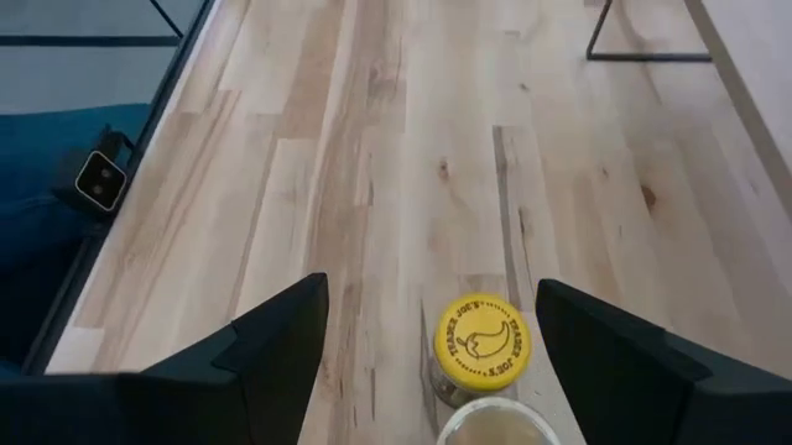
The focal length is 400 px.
In the wrist camera frame, the gripper points at the yellow jar near 483,335 by going down.
The picture puts the yellow jar near 483,335 at a depth of 20 cm.
The left/right displacement of the yellow jar near 483,335 relative to the tool tip is 3 cm to the right.
